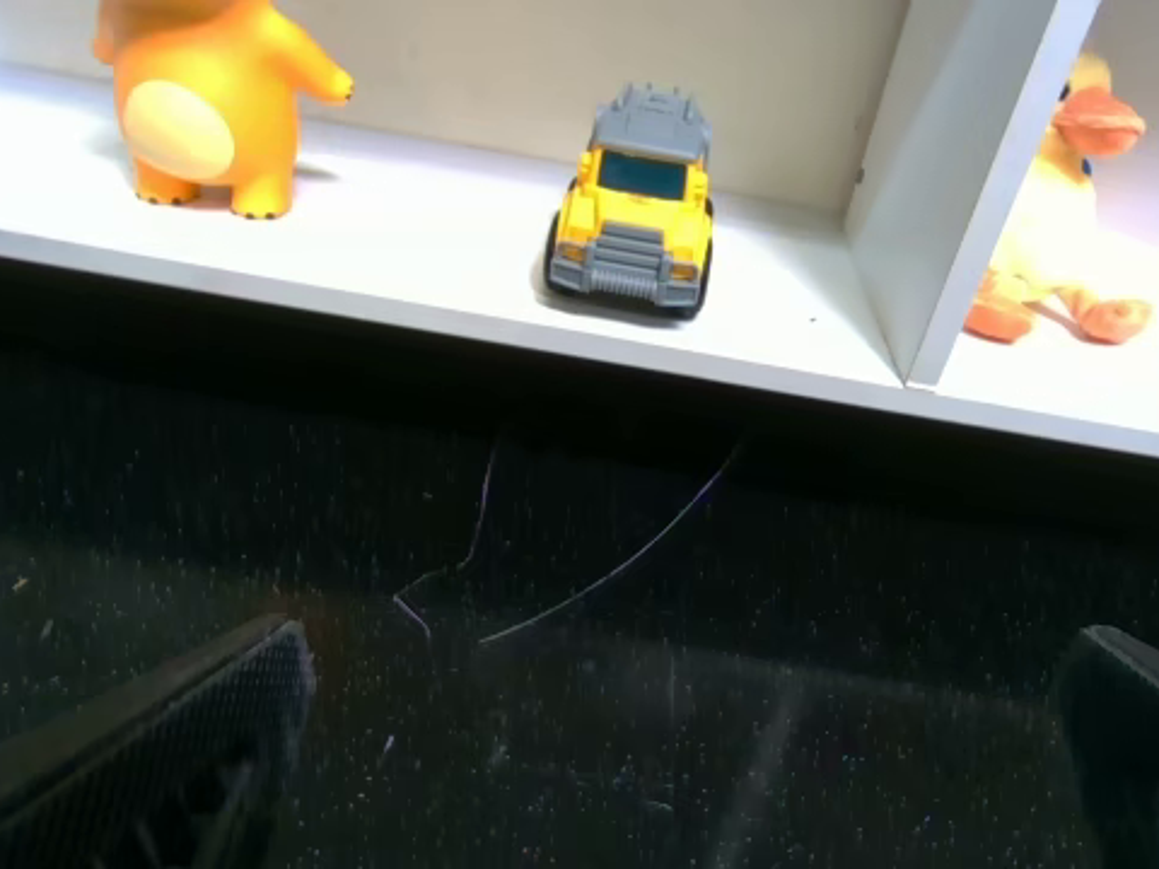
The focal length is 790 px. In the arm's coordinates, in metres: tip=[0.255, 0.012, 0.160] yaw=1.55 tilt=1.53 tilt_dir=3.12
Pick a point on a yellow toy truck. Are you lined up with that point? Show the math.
Yellow toy truck: at (633, 203)
Going straight down, the gripper lands: below the picture
Offset right in the picture ≈ -0.019 m
Offset up in the picture ≈ 0.223 m
Picture right, in the arm's axes = (cos(yaw), sin(yaw)) = (cos(1.55), sin(1.55)) = (0.021, 1.000)
Picture up, in the arm's axes = (-sin(yaw), cos(yaw)) = (-1.000, 0.021)
Move = offset right × picture right + offset up × picture up = -0.019 × (0.021, 1.000) + 0.223 × (-1.000, 0.021) = (-0.223, -0.014) m
Target = tip + move = (0.255, 0.012) + (-0.223, -0.014) = (0.032, -0.002) m
Distance to move = √((-0.223)² + (-0.014)²) = 0.223 m
Lined up (within 0.02 m)? 0.223 ≥ 0.02, so no
